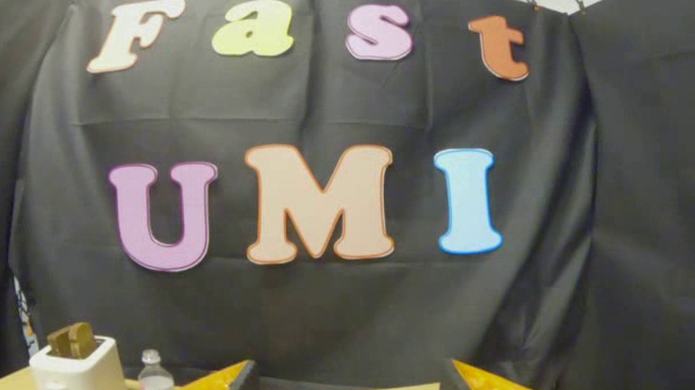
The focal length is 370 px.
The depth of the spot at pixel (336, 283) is 84.8 centimetres.
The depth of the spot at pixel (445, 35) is 102.0 centimetres.
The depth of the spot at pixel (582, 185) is 90.4 centimetres.
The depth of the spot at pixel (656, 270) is 66.0 centimetres.
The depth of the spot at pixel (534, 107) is 98.3 centimetres.
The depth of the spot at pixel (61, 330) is 49.8 centimetres.
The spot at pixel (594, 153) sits 92.6 centimetres from the camera.
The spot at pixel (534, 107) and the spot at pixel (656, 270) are 63.5 centimetres apart.
